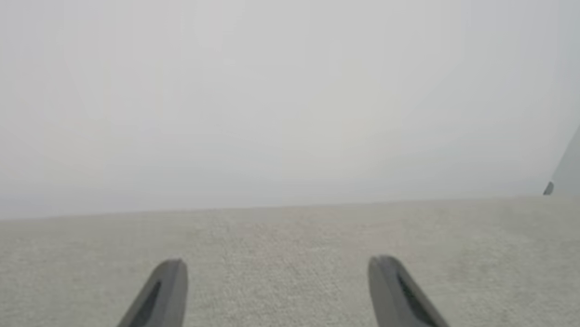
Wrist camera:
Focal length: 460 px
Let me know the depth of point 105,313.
10 inches
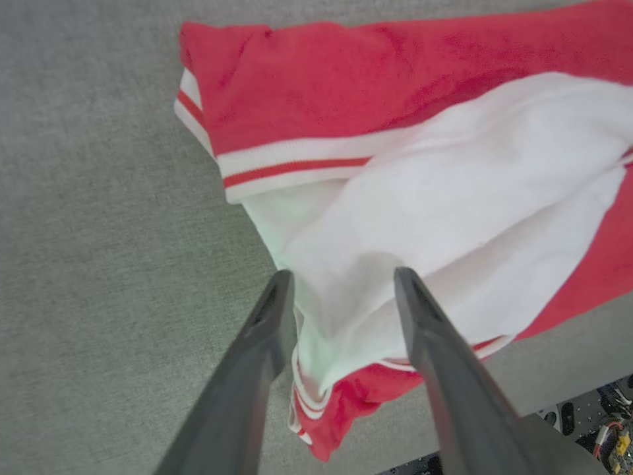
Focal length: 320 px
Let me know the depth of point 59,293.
6 inches
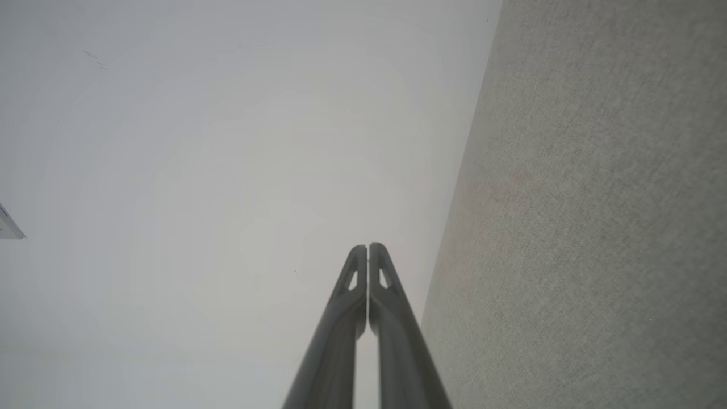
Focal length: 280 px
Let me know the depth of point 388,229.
23 inches
